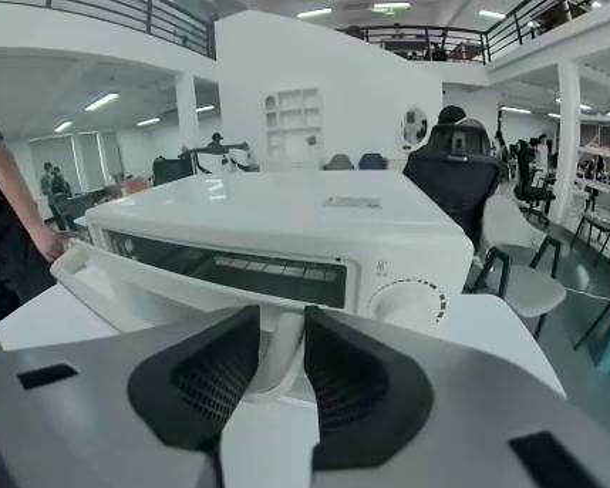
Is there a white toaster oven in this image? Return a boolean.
true
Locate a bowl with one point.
I don't see any bowl in this image.
